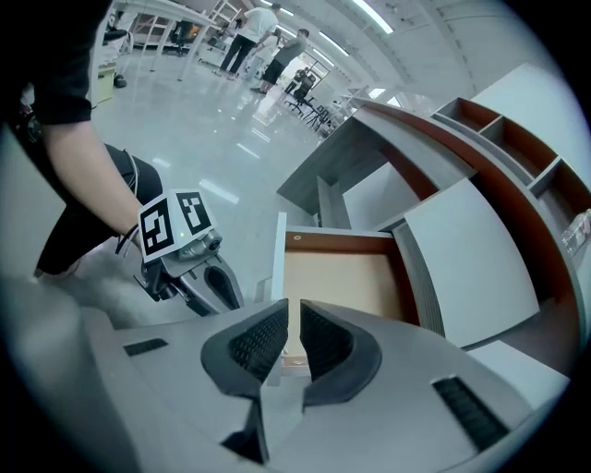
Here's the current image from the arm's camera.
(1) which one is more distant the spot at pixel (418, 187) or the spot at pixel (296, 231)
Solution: the spot at pixel (418, 187)
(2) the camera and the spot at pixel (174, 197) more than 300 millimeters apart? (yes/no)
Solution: no
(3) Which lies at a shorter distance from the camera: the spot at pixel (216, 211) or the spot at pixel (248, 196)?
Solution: the spot at pixel (216, 211)
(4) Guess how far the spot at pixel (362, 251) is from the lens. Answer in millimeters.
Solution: roughly 251 millimeters
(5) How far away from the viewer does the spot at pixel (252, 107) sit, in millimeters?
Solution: roughly 1468 millimeters
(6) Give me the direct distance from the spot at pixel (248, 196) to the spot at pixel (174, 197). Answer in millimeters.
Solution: roughly 651 millimeters
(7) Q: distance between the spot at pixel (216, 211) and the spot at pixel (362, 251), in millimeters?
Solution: roughly 595 millimeters
